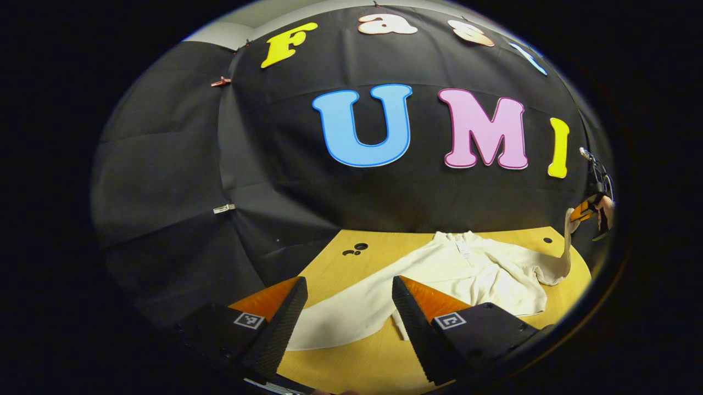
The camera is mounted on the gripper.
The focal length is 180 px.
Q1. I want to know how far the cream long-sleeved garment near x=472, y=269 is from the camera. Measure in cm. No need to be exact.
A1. 39 centimeters from the camera.

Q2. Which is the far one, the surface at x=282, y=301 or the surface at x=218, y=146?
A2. The farther one is the surface at x=218, y=146.

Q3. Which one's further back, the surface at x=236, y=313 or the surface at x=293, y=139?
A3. I think the surface at x=293, y=139.

